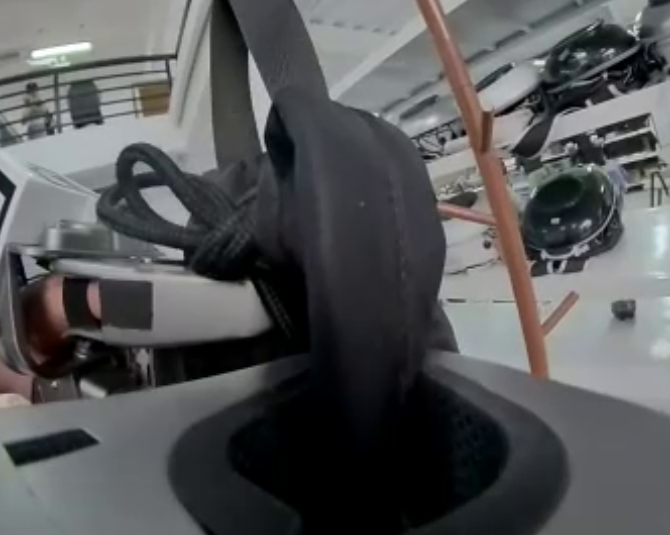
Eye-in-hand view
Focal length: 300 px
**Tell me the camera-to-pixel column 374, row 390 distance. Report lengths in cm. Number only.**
9.0

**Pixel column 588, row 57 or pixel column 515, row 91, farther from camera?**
pixel column 515, row 91

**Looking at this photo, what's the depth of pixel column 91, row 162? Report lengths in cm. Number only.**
330.2

